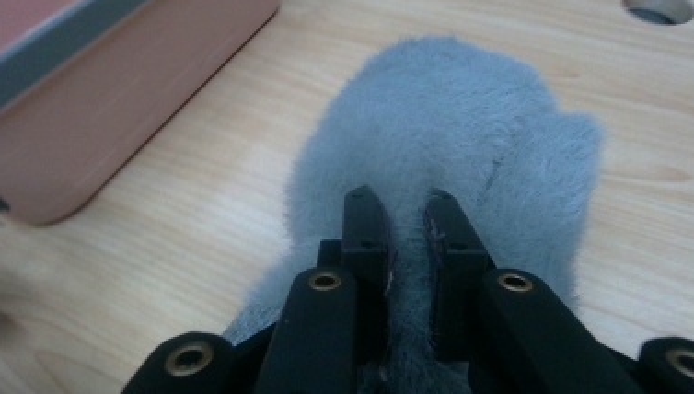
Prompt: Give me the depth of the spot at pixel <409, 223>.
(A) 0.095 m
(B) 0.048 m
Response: (A)

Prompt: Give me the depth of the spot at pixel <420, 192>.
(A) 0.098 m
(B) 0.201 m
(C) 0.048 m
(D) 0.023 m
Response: (A)

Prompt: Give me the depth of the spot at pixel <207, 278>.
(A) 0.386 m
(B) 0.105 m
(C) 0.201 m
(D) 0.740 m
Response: (C)

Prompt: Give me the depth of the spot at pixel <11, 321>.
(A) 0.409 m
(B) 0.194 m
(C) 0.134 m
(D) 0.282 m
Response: (B)

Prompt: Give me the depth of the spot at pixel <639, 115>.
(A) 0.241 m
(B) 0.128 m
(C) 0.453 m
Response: (A)

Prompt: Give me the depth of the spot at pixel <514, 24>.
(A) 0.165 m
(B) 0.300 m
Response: (B)

